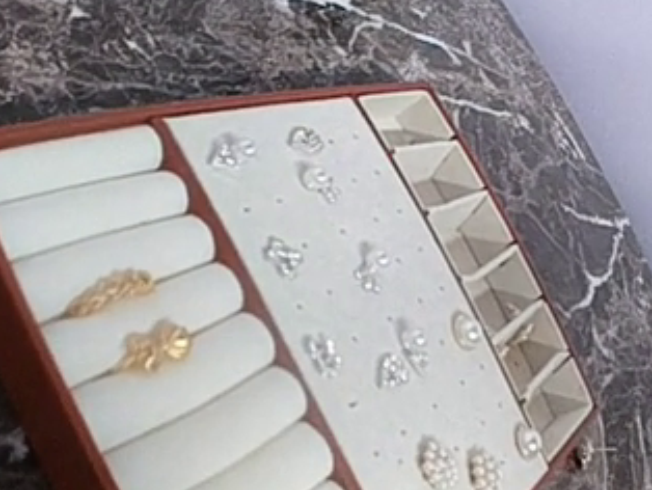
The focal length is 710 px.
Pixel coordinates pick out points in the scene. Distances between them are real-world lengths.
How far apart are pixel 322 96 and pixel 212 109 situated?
5.3 centimetres

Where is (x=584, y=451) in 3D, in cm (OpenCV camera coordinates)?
(11.9, 8.8, 29.8)

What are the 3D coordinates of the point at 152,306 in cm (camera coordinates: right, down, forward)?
(-3.8, 1.3, 15.5)

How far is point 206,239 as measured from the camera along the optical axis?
175mm

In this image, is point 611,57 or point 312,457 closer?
point 312,457

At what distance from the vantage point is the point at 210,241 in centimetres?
17.7

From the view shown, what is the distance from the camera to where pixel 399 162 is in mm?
254

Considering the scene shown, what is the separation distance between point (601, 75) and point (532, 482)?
43.3cm

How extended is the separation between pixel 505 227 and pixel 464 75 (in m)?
0.137

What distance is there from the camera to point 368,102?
259mm

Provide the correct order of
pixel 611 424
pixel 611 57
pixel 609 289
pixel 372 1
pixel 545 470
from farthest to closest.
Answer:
pixel 611 57 > pixel 609 289 > pixel 372 1 > pixel 611 424 > pixel 545 470

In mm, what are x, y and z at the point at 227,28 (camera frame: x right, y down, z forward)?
(-35, -83, 263)

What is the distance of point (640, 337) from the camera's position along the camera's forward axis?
414 millimetres

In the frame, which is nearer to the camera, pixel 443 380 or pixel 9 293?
pixel 9 293

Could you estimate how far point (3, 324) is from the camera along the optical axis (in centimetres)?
13.6

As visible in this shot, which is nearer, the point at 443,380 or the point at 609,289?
the point at 443,380

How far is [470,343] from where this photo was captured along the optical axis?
0.746 feet

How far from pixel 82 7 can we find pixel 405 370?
0.153 meters

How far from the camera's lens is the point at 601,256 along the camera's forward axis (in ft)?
1.376

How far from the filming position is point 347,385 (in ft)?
0.606

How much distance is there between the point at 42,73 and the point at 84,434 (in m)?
0.114

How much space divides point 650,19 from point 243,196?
1.563 feet

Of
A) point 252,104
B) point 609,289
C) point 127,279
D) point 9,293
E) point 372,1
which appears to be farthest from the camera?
point 609,289
